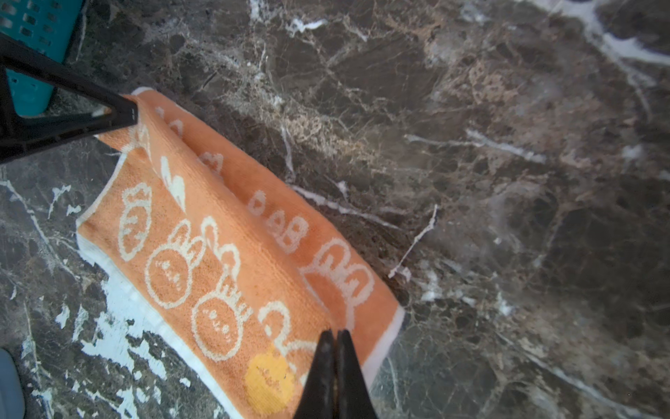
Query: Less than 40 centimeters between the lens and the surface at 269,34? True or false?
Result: True.
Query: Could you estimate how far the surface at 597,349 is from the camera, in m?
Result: 0.134 meters.
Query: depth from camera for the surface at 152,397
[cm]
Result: 21.2 centimeters.
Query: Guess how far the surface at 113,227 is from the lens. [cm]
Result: 21.9 centimeters.
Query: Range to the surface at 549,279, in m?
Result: 0.139 meters.
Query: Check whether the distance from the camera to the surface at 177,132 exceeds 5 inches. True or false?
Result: True.
